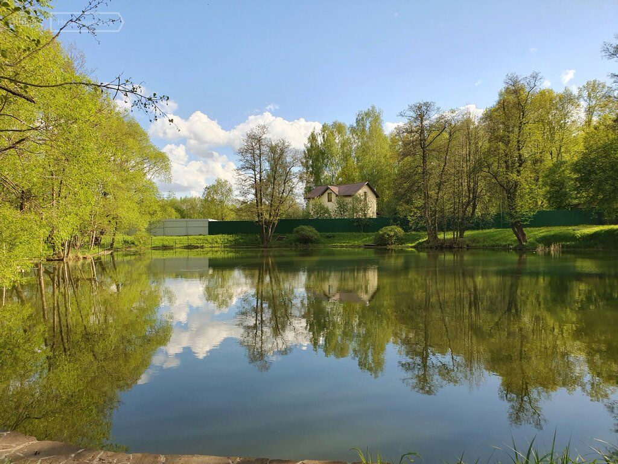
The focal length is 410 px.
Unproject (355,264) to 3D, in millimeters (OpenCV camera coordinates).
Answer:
(2369, 1636, 20531)

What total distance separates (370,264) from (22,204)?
1483 cm

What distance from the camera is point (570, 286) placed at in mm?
11844

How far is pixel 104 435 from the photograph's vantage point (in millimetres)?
3938

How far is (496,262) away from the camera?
763 inches

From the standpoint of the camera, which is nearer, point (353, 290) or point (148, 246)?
point (353, 290)

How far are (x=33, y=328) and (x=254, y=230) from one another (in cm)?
3649

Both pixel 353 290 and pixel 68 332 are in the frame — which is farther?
pixel 353 290

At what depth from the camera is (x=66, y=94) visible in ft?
38.0

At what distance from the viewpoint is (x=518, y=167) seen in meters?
27.6

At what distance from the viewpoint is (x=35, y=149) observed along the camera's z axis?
27.6ft

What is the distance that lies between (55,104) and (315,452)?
1177cm

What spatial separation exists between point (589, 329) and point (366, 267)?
1182 cm

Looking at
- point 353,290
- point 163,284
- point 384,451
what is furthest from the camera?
point 163,284

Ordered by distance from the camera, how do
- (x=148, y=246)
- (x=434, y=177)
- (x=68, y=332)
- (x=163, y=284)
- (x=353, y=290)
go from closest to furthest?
(x=68, y=332) < (x=353, y=290) < (x=163, y=284) < (x=434, y=177) < (x=148, y=246)

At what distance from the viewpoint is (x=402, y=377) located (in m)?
5.32

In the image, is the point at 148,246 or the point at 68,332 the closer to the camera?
the point at 68,332

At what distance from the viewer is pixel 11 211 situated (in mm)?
9344

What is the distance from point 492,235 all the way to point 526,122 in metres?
8.74

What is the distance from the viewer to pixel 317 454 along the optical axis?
351 cm

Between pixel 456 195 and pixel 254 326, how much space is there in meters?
28.5

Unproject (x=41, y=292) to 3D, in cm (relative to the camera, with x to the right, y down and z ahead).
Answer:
(-797, 181, 1209)

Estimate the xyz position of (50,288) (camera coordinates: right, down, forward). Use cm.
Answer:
(-880, 192, 1379)
